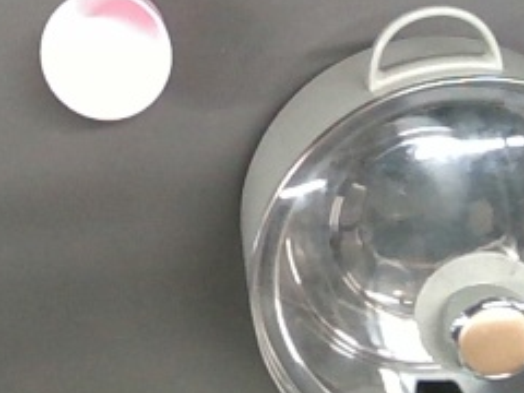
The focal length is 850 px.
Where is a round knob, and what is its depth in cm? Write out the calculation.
Location: (496, 332)
Opposite edges: (485, 302), (511, 374)
Size in the image = √((511 - 485)² + (374 - 302)²) = 77 px
Actual size ≈ 3.8 cm
Depth = focal length × actual size / size in the image = 850 × 3.8 / 77 = 41.9 cm
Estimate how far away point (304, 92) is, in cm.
53.9
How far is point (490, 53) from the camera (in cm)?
45.7
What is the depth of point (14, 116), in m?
0.586
